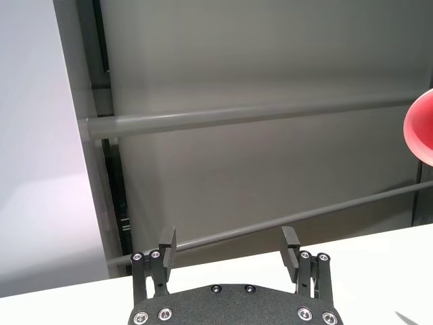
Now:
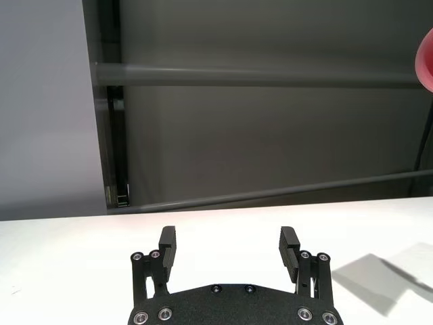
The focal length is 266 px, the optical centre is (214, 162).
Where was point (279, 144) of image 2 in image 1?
[278, 171]
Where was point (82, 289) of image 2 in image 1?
out of view
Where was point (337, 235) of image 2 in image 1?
[347, 282]
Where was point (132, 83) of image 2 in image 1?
[125, 134]
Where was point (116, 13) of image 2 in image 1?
[105, 61]
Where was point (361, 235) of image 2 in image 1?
[371, 280]
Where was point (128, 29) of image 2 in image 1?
[117, 76]
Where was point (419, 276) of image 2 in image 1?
out of view
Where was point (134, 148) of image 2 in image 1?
[132, 191]
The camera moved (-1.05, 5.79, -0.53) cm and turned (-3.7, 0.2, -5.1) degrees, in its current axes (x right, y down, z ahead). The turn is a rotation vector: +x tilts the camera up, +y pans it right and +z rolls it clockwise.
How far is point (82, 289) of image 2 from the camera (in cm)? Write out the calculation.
Same point in image 1: out of view, so can't triangulate
Estimated depth: about 29.8 cm
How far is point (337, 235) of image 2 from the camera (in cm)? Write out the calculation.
Same point in image 1: (347, 282)
Lens distortion: small
With the camera's turn undone = (347, 282) rotated by (3.7, -0.2, 5.1) degrees = (332, 273)
Disparity in y = 273 - 235 = 38 px
Pixels from centre = 273 - 162 = 111 px
Depth = (focal length * move down - pixels from centre * move ahead) / disparity = (266 * 5.79 - 111 * (-0.53)) / 38 = (1540.14 - (-58.83)) / 38 = 1598.97 / 38 = 42.1 cm
